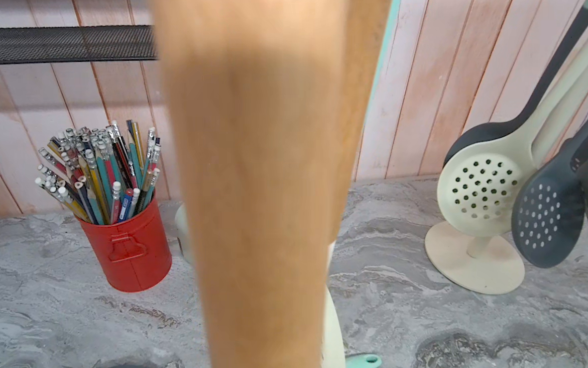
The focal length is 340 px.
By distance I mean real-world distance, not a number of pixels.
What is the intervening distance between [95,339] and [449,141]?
0.656 meters

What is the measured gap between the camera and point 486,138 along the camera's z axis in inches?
16.36

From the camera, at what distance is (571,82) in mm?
344

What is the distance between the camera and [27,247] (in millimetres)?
469

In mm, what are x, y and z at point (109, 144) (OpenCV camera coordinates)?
(-196, -37, 353)

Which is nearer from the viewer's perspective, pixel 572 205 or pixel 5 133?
pixel 572 205

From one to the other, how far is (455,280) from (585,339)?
15.6 centimetres

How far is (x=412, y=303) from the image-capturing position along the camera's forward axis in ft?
1.440

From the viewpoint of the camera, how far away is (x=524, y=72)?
2.070 ft

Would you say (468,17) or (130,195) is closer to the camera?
(130,195)

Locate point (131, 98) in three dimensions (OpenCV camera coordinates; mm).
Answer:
(-237, -113, 496)

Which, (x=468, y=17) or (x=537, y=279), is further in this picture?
(x=468, y=17)

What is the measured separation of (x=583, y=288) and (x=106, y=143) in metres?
0.637

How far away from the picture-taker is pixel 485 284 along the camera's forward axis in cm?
46.8

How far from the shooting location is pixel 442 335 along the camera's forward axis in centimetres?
40.6

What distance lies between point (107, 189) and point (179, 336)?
0.178 m

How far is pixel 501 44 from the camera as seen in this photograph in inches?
23.48

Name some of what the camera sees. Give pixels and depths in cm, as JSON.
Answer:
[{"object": "cream rack", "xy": [474, 268], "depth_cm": 48.9}]
